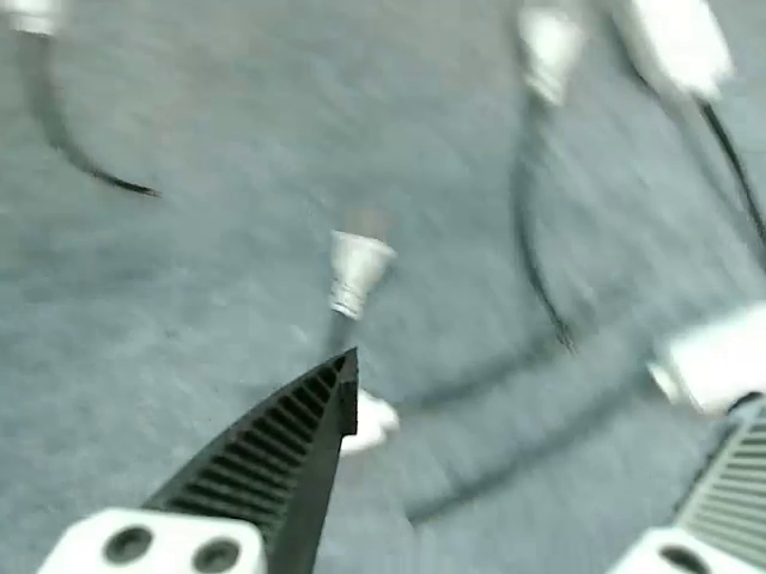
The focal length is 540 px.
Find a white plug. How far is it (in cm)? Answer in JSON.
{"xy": [676, 48], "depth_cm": 24.3}
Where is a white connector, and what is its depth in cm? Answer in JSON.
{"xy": [552, 35], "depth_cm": 25.8}
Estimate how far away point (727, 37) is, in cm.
26.0
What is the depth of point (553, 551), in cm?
25.1
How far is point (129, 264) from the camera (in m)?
0.278
